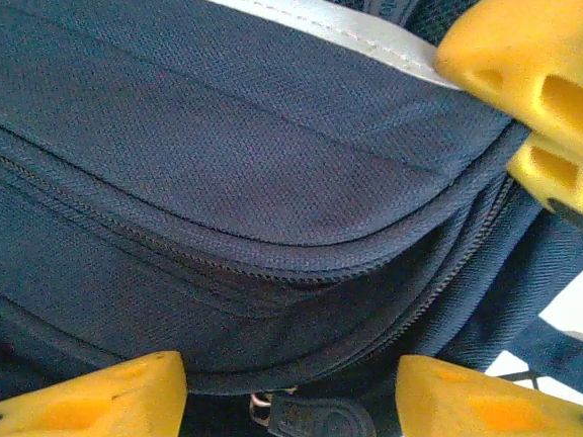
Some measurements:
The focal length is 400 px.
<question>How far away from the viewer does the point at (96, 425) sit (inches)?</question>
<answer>Roughly 2.4in</answer>
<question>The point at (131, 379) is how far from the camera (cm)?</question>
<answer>Roughly 7.5cm</answer>
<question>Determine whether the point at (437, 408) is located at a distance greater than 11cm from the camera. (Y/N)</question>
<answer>N</answer>
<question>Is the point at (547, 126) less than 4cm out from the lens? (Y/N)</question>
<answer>N</answer>
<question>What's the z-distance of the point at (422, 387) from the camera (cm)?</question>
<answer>Roughly 7.7cm</answer>
